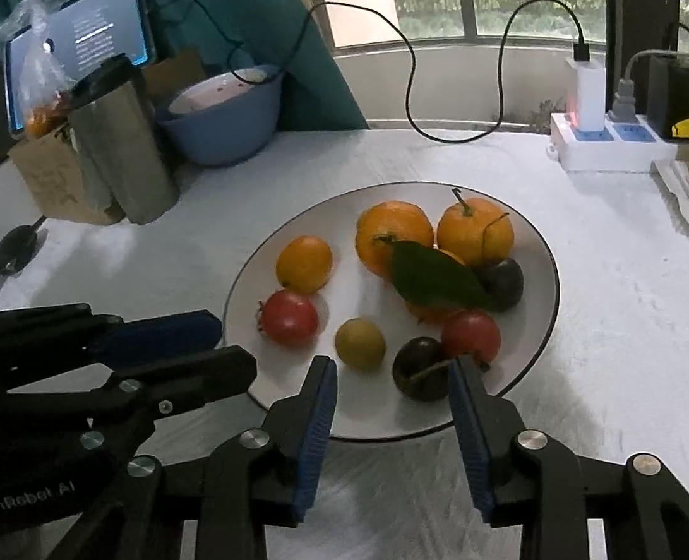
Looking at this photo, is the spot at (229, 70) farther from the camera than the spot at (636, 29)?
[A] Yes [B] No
A
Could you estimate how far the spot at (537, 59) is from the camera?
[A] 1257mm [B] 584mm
A
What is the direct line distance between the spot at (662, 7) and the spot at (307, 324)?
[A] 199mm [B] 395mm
B
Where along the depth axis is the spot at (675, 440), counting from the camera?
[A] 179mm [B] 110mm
B
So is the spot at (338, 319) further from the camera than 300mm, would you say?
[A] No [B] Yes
A
